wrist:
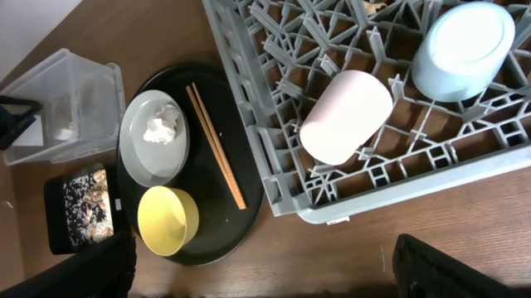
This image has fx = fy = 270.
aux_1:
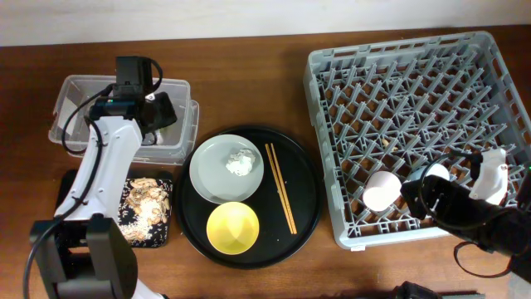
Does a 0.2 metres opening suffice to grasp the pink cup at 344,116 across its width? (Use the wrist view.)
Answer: Yes.
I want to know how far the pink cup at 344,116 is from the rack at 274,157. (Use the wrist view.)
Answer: 0.107 metres.
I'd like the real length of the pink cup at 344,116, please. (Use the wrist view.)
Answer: 0.104 metres.
